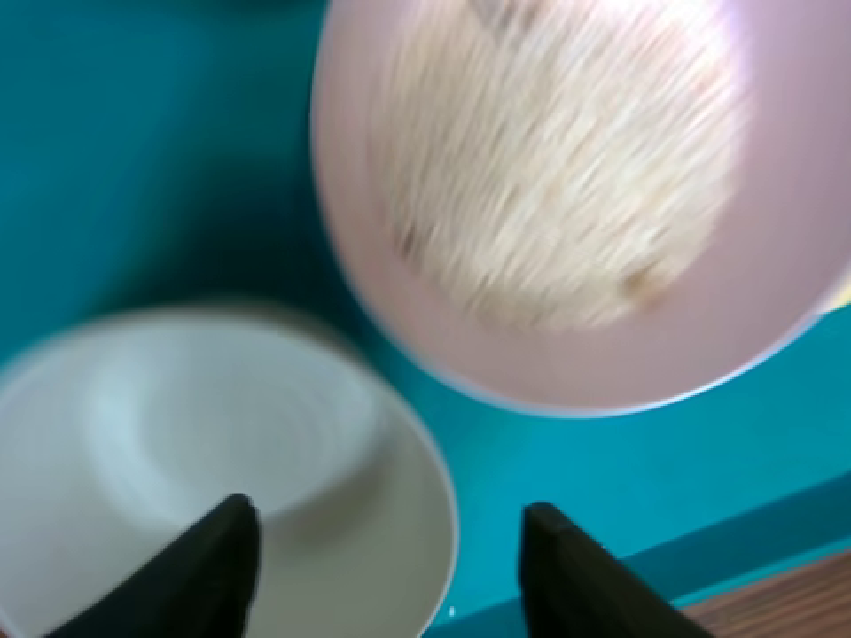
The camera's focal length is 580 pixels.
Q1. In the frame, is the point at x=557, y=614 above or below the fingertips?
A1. Below.

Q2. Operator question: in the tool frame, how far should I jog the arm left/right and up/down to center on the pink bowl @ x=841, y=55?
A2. Right 9.3 cm, up 7.0 cm.

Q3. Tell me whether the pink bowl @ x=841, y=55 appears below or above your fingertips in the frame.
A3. Above.

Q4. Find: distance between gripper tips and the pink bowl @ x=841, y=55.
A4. Roughly 13.1 cm.

